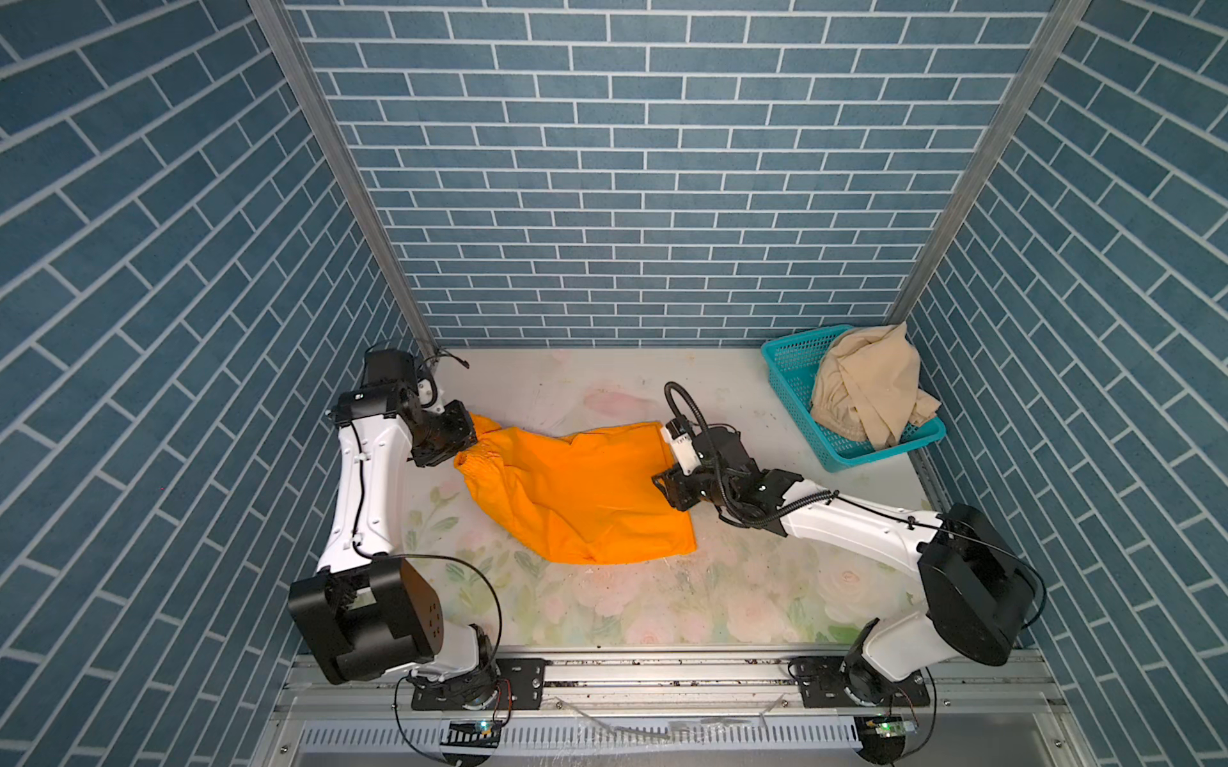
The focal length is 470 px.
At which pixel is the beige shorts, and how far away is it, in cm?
(867, 381), 102.3 cm
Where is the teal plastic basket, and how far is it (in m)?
(792, 360), 1.167 m
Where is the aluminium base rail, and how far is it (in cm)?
(997, 714), 77.2 cm
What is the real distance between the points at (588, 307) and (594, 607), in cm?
69.2
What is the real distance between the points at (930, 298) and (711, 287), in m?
0.50
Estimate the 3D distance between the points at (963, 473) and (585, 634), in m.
0.81
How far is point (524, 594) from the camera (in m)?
0.85
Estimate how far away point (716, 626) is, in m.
0.81
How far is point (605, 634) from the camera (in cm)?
80.6
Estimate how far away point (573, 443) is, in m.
1.02
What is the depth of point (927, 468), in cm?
107.3
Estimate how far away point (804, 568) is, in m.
0.88
